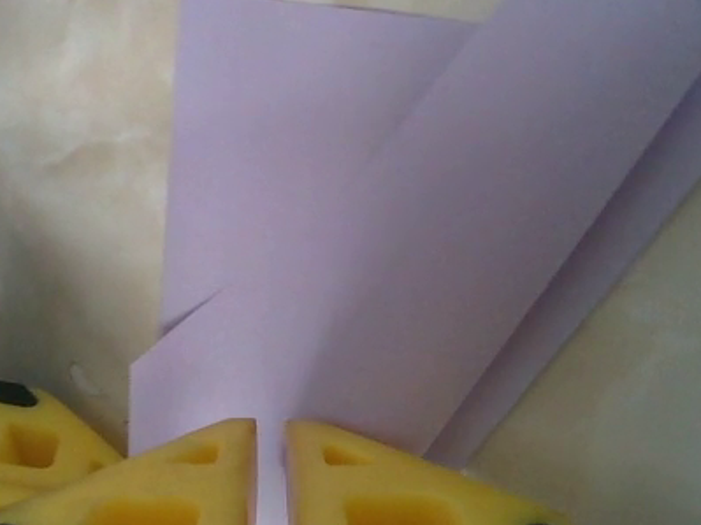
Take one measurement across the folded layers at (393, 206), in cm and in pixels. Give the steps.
Actual span ~ 7.2 cm
Edge pixels: (178, 28), (561, 345)
Span in pixels = sqrt((561 - 178)**2 + (345 - 28)**2) = 497 px
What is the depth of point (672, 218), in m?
0.074
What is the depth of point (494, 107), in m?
0.082
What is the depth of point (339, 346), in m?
0.099
